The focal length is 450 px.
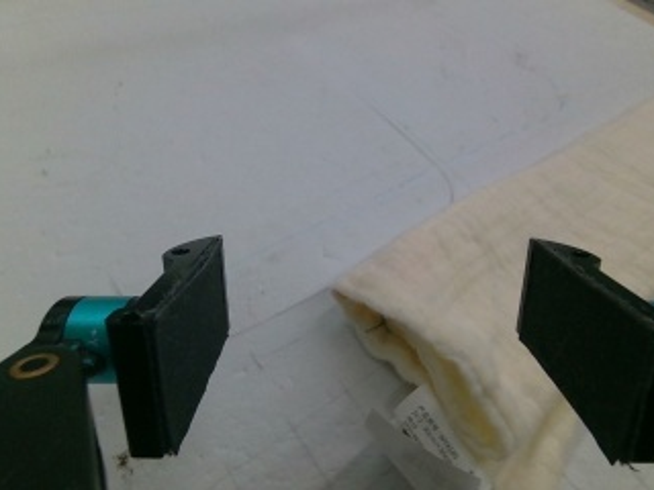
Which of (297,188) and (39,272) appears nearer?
(39,272)

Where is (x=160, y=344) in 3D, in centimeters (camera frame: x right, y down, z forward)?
(-2.5, 1.5, 6.7)

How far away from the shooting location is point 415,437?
115 mm

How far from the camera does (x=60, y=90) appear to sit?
0.645 ft

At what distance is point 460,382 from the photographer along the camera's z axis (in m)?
0.11

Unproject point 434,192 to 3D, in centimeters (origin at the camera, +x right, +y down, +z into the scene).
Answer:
(4.8, -2.3, 19.6)

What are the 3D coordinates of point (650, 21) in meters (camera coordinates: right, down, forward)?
(0.291, -0.201, 0.392)

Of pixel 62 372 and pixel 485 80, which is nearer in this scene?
pixel 62 372

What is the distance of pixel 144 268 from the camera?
14.9cm

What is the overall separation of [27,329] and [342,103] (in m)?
0.17

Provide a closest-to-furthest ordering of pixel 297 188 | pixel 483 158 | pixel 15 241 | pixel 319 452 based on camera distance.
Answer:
pixel 319 452 < pixel 15 241 < pixel 297 188 < pixel 483 158

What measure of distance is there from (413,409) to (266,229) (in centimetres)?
8.4

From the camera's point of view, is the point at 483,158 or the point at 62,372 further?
the point at 483,158

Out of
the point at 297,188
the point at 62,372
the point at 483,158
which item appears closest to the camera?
the point at 62,372

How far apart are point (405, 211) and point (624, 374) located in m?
0.12

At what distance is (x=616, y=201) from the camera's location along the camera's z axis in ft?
0.60

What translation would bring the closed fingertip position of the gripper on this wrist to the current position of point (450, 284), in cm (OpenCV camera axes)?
(2.9, 0.5, 3.0)

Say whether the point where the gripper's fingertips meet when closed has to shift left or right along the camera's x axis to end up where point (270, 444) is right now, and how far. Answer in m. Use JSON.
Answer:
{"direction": "left", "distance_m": 0.026}

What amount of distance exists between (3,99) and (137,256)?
0.10m

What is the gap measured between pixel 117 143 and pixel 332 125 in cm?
9.5

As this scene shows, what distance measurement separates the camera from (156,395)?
67 mm

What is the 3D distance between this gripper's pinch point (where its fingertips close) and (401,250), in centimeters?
3.3

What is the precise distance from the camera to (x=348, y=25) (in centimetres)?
28.1

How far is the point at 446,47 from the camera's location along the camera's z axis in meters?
0.28

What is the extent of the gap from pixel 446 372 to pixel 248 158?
0.12 metres

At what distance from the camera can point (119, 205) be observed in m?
0.16

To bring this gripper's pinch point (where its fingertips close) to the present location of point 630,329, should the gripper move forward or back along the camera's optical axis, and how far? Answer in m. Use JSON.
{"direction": "back", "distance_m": 0.045}
